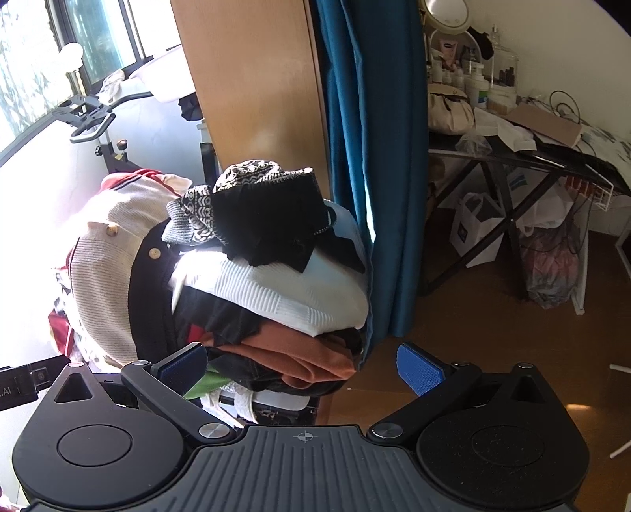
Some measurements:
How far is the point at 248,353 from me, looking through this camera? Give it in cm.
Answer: 45.4 cm
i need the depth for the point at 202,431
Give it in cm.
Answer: 5.5 cm
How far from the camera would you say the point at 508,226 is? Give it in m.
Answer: 0.849 m
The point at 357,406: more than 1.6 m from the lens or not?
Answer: no
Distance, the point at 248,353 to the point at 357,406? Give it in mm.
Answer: 659 mm
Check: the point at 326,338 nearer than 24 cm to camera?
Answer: no
